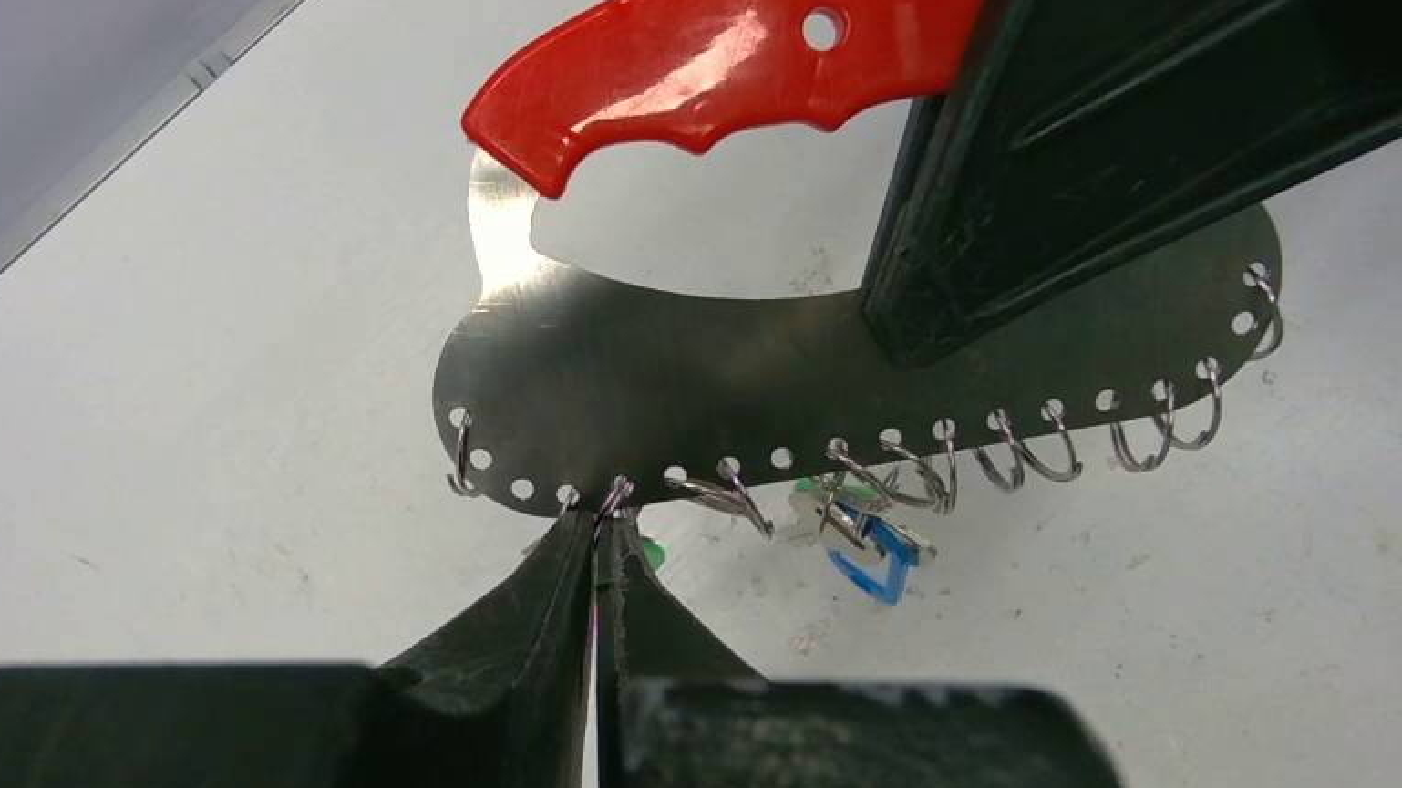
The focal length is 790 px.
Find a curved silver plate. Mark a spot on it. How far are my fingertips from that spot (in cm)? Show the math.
Where the fingertips would meet: pixel (597, 530), depth ≈ 14.9 cm
Curved silver plate: pixel (615, 380), depth ≈ 14.2 cm
Ahead = object depth - fingertip depth = 14.2 - 14.9 = -0.7 cm
Right of the fingertips ≈ 0.3 cm
Down from the fingertips ≈ -2.8 cm
Straight-line distance = sqrt(ahead^2 + right^2 + down^2) = sqrt((-0.7)^2 + 0.3^2 + (-2.8)^2) = 2.9 cm
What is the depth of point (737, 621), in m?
0.372
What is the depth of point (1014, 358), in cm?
14.2
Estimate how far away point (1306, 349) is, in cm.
35.0
